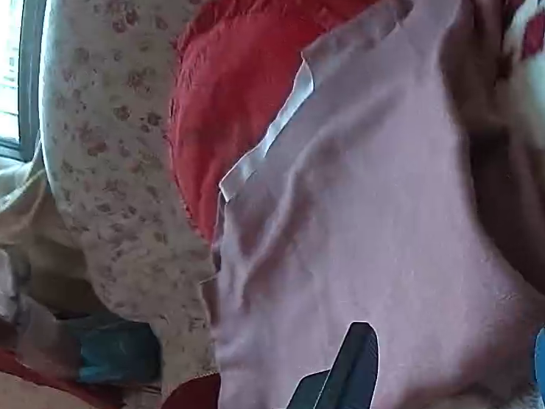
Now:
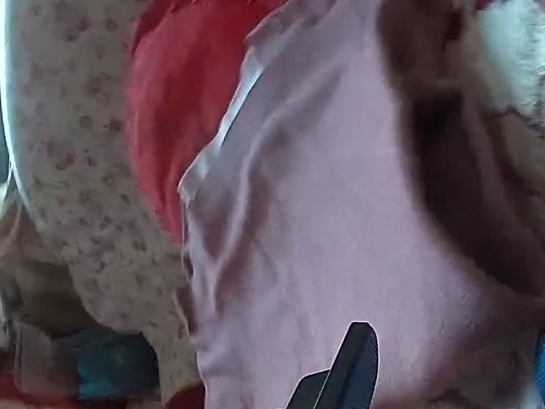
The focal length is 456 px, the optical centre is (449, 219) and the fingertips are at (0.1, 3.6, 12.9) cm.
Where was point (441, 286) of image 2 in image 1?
[484, 290]
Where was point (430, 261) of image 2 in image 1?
[476, 269]
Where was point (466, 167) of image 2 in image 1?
[510, 194]
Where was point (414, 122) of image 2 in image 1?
[469, 149]
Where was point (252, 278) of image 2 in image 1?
[285, 279]
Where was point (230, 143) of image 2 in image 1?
[275, 150]
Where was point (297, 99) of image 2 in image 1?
[349, 116]
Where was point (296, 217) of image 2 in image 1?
[337, 226]
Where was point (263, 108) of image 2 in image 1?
[313, 121]
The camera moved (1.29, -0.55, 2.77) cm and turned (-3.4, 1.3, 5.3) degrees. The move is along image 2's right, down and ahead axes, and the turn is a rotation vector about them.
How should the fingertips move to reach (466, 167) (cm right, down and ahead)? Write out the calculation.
In image 1: (510, 194)
Lens distortion: small
With the camera's turn undone = (510, 194) rotated by (3.4, -1.3, -5.3) degrees = (496, 162)
Parallax in x = 496 - 466 = 30 px
Pixels from centre = 496 - 449 = 47 px
Depth = (focal length × move right - pixels from centre × move ahead) / parallax = (456 × 1.29 - 47 × 2.77) / 30 = (588.24 - 130.19) / 30 = 458.05 / 30 = 15.3 cm
Right of the camera = (x - centre x) × depth / focal length = (466 - 449) × 15.3 / 456 = 0.6 cm
Down from the camera = (y - centre y) × depth / focal length = (167 - 219) × 15.3 / 456 = -1.7 cm
From the fingertips = (right, down, depth) - fingertips = (0.6, -1.7, 15.3) - (0.1, 3.6, 12.9) = (0.5, -5.3, 2.4) cm
If I closed now, would that point be between the fingertips? no
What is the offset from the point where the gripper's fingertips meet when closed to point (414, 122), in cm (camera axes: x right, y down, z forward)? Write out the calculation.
In image 1: (469, 149)
Lens distortion: small
With the camera's turn undone = (469, 149) rotated by (3.4, -1.3, -5.3) degrees = (451, 120)
Parallax in x = 451 - 414 = 37 px
Pixels from centre = 451 - 449 = 2 px
Depth = (focal length × move right - pixels from centre × move ahead) / parallax = (456 × 1.29 - 2 × 2.77) / 37 = (588.24 - 5.54) / 37 = 582.7 / 37 = 15.7 cm
Right of the camera = (x - centre x) × depth / focal length = (414 - 449) × 15.7 / 456 = -1.2 cm
Down from the camera = (y - centre y) × depth / focal length = (122 - 219) × 15.7 / 456 = -3.3 cm
From the fingertips = (right, down, depth) - fingertips = (-1.2, -3.3, 15.7) - (0.1, 3.6, 12.9) = (-1.3, -6.9, 2.8) cm
If I closed now, would that point be between the fingertips? no
